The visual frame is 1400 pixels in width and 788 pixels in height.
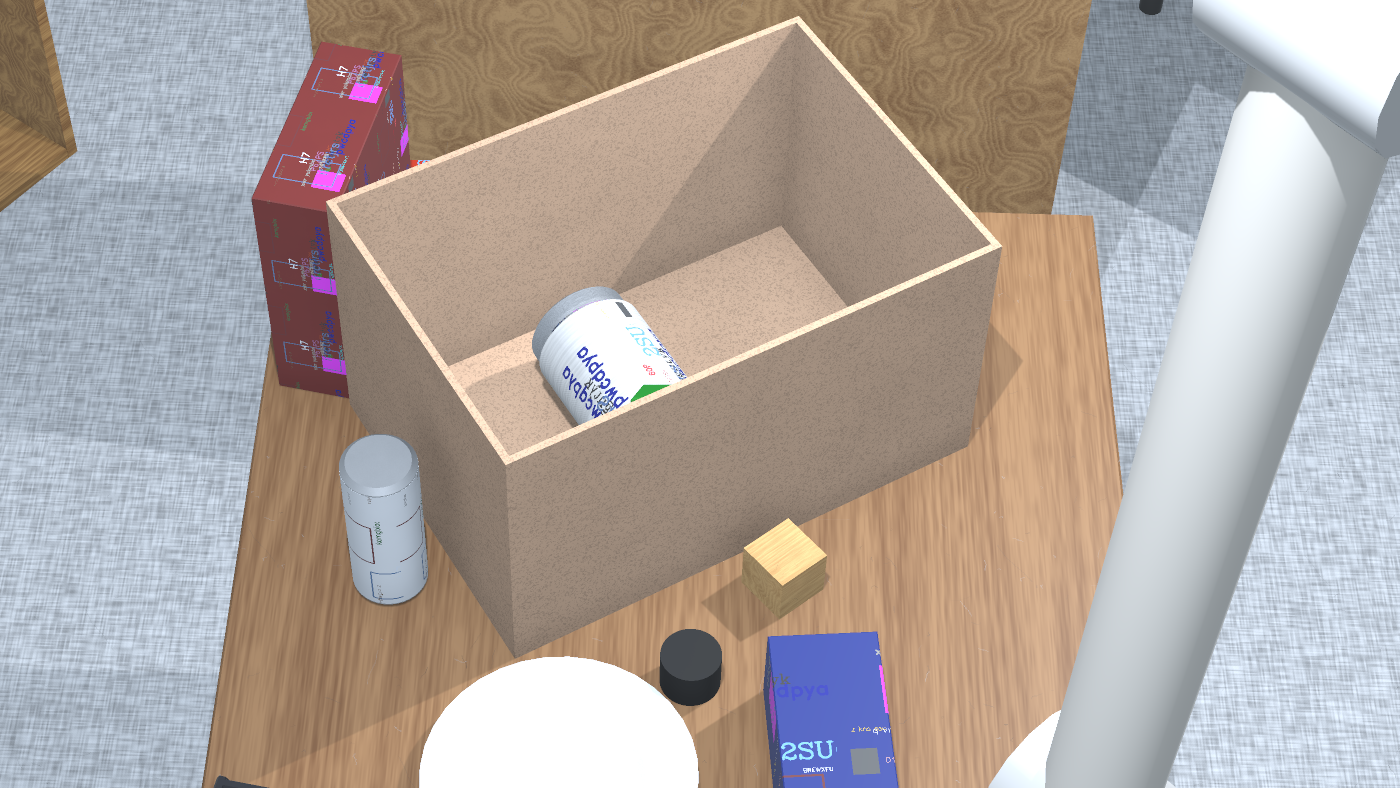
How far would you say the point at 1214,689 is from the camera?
8.573ft

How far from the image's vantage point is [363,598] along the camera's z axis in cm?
186.2

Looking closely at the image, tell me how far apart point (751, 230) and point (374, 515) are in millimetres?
451

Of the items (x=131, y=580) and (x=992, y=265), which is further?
(x=131, y=580)

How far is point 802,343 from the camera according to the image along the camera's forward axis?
68.71 inches

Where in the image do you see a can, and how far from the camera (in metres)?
(384,518), 1.776 metres

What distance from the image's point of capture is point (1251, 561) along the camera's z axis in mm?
2713

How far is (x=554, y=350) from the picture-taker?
192.2 cm

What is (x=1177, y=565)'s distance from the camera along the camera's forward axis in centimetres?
132.5

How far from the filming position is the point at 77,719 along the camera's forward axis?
2556 mm

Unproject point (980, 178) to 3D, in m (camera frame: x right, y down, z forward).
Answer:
(0.253, -0.194, 2.385)

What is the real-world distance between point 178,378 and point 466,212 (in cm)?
103.1

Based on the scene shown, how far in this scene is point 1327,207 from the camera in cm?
113.2

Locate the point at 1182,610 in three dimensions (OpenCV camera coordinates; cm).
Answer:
(24.6, 11.0, 135.1)

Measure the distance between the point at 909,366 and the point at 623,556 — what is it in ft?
0.782

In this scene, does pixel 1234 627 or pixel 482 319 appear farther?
pixel 1234 627

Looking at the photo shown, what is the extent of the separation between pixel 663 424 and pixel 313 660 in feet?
1.020

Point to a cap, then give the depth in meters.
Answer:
[690, 667], 1.795 meters

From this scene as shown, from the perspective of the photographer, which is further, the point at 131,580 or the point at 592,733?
the point at 131,580
